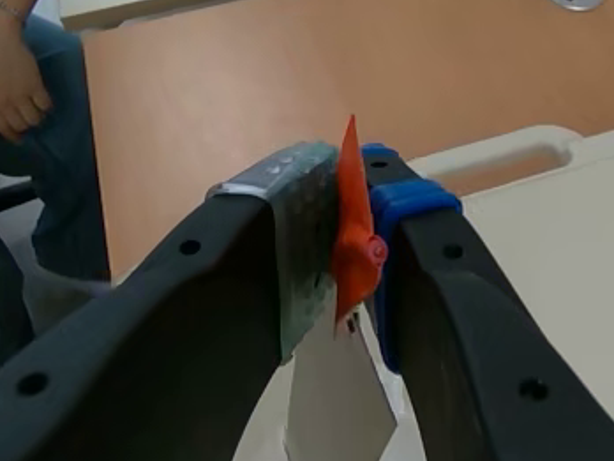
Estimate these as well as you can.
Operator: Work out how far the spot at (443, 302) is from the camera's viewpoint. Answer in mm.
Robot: 80 mm
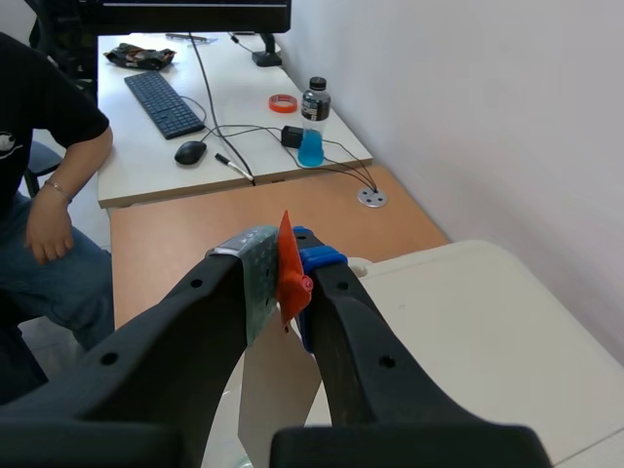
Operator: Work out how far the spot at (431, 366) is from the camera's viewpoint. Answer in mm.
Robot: 410 mm
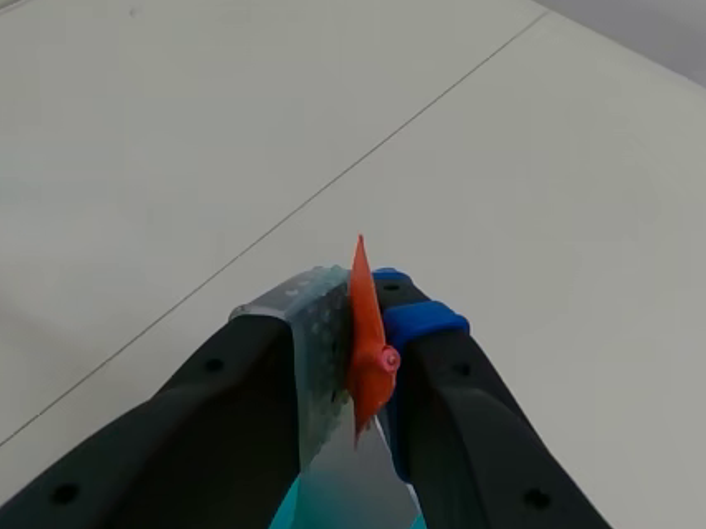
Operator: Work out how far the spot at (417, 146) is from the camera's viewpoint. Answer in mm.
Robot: 372 mm
